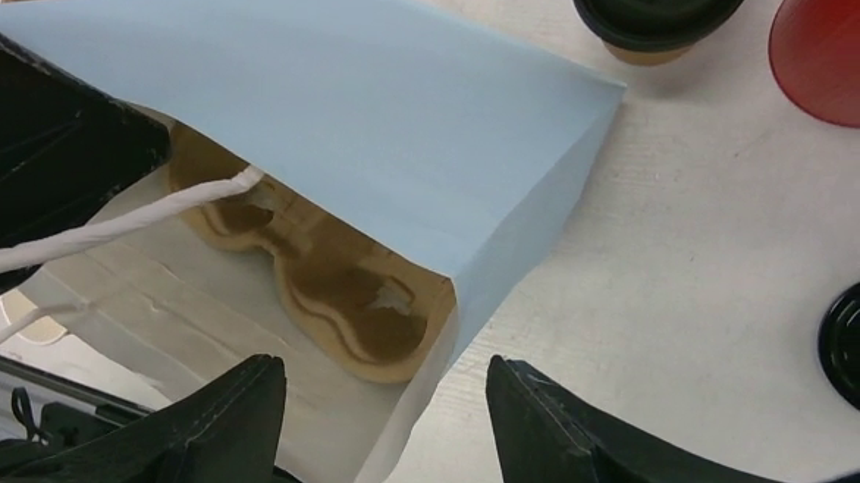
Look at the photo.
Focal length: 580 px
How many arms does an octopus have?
An octopus has eight arms.
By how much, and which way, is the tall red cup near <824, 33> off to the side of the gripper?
Right: 212 millimeters
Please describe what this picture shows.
The picture shows an open light blue paper bag with a brown moulded carrier inside it, lying on a pale surface near a red object and some black-lidded or round black items, with dark gripper fingers at the lower edge.
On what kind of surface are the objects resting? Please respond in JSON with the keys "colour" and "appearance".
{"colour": "whitish", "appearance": "flat and lightly marked"}
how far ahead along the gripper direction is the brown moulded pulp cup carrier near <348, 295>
84 millimeters
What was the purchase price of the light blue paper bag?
The price of the bag cannot be determined from the photo.
